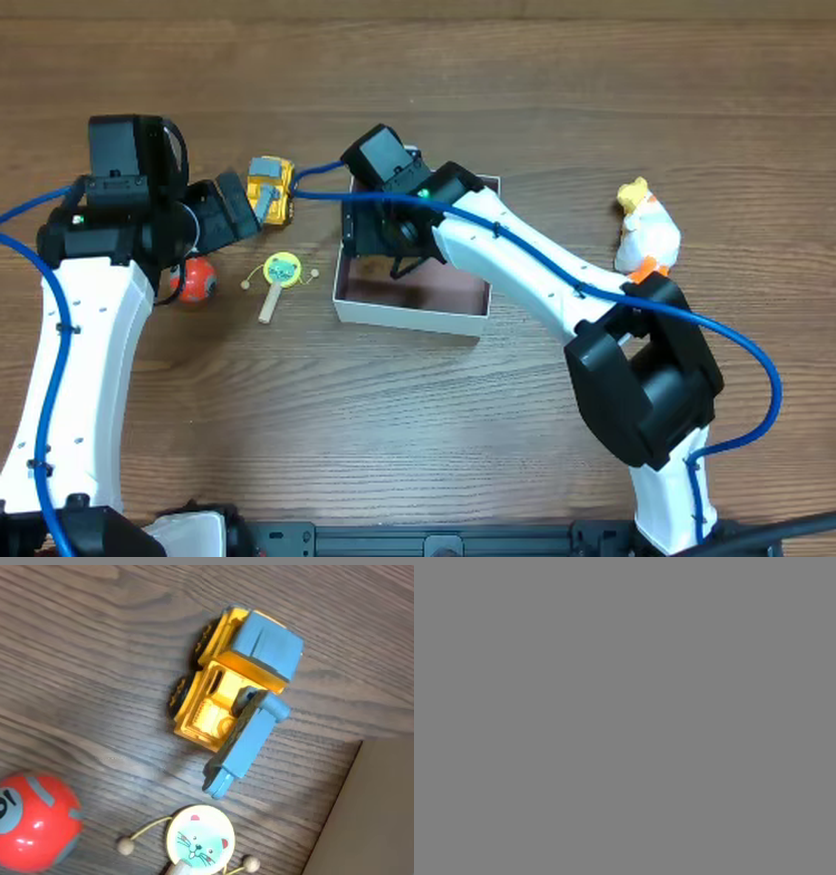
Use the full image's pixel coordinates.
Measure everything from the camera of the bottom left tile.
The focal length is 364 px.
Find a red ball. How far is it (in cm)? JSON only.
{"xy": [29, 819], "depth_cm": 19.7}
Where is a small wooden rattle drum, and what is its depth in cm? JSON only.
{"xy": [194, 843], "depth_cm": 26.1}
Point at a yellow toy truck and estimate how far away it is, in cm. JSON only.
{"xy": [239, 686], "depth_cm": 21.7}
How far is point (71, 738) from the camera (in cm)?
25.5
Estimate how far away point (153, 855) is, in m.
0.265
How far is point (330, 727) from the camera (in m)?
0.290
